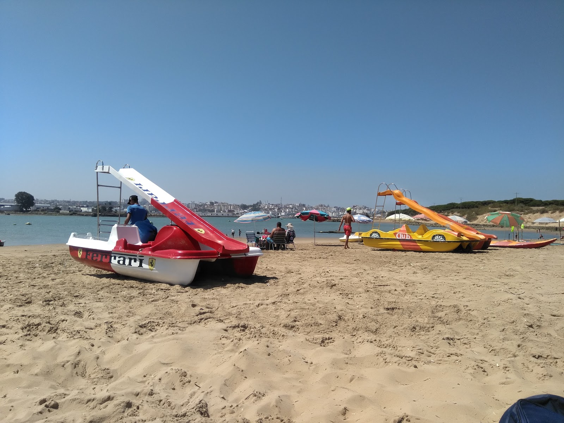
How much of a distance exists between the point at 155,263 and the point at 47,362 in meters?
3.34

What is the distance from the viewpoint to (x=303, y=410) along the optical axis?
8.43 feet

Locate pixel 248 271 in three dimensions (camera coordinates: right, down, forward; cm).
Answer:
(-68, 121, 710)

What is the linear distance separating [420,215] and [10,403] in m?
20.4

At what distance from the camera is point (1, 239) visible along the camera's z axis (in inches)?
921

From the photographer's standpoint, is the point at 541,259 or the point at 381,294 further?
the point at 541,259

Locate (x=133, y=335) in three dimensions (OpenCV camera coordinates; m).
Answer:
(-1.67, 1.39, 3.93)

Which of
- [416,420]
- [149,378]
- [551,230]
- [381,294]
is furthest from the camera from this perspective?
[551,230]

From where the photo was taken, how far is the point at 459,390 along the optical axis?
2.83m

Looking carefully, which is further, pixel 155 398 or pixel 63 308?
pixel 63 308

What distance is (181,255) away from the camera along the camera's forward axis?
243 inches

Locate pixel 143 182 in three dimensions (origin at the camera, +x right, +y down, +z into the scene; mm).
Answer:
(-2993, -628, 7551)

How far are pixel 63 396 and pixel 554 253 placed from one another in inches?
671

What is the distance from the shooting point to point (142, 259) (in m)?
6.70

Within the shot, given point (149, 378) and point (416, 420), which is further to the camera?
point (149, 378)

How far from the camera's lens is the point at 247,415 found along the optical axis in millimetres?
2482

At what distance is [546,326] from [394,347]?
2.12 m

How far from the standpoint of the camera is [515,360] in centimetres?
341

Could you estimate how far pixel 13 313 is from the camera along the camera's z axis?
182 inches

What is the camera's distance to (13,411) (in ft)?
8.09

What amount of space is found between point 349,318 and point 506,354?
172 cm

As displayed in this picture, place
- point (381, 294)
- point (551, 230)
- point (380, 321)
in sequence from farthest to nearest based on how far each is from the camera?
point (551, 230) → point (381, 294) → point (380, 321)

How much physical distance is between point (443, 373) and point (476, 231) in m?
14.6
